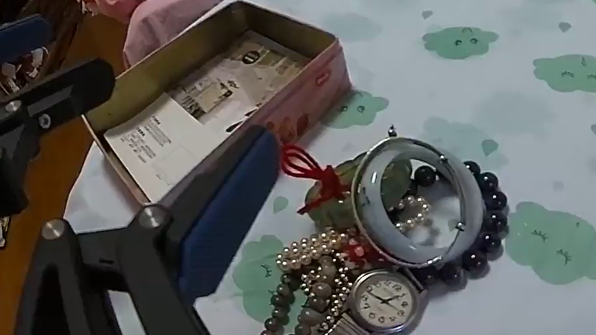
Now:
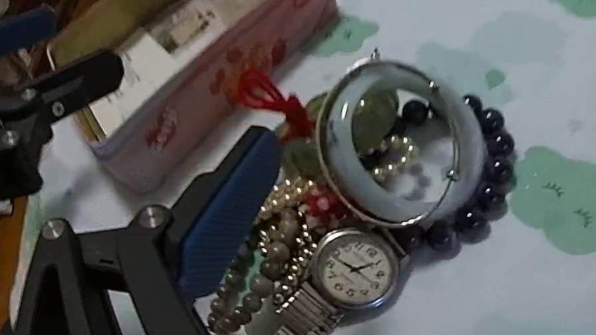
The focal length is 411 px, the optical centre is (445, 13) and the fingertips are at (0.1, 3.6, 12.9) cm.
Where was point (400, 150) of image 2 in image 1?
[415, 207]
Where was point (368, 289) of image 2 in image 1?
[395, 316]
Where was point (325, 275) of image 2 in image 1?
[361, 307]
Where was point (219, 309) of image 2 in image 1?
out of view
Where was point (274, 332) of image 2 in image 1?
out of view
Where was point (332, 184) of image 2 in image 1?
[366, 235]
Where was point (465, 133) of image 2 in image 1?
[468, 193]
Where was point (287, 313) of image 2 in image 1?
out of view
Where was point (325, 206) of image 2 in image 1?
[360, 253]
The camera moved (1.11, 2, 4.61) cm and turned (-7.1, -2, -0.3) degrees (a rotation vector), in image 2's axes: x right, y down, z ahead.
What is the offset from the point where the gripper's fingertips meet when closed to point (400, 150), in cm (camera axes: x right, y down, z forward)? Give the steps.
Same point in image 1: (415, 207)
Lens distortion: significant, but it mostly cancels in the depth
With the camera's turn undone = (415, 207) rotated by (7.1, 2, 0.3) degrees = (430, 147)
Parallax in x = 430 − 400 = 30 px
Pixels from centre = 430 − 445 = -15 px
Depth = (focal length × move right − pixels from centre × move ahead) ÷ parallax = (411 × 1.11 − (-15) × 4.61) ÷ 30 = (456.21 − (-69.15)) ÷ 30 = 525.36 ÷ 30 = 17.5 cm
Right of the camera ≈ -2.0 cm
Down from the camera ≈ 6.1 cm
From the fingertips = (right, down, depth) − fingertips = (-2.0, 6.1, 17.5) − (0.1, 3.6, 12.9) = (-2.1, 2.5, 4.6) cm
Between the fingers? no
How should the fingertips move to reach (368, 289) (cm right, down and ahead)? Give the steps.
Same point in image 1: (395, 316)
Lens distortion: too large to triangulate
Estimated depth ≈ 13.2 cm
Right of the camera ≈ -3.0 cm
Down from the camera ≈ 10.8 cm
From the fingertips = (right, down, depth) − fingertips = (-3.0, 10.8, 13.2) − (0.1, 3.6, 12.9) = (-3.1, 7.2, 0.3) cm
Between the fingers? no
